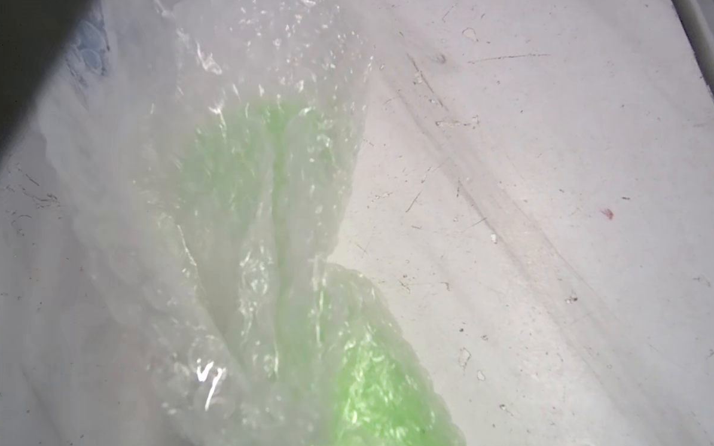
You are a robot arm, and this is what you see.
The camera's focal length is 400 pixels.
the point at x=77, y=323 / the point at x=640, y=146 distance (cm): 30
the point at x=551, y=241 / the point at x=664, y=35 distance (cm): 14
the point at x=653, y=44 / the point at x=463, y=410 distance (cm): 22
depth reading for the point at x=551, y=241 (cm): 21
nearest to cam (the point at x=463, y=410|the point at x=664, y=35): point at x=463, y=410
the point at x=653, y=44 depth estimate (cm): 25
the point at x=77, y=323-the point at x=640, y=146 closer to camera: point at x=77, y=323
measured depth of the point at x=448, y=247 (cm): 21
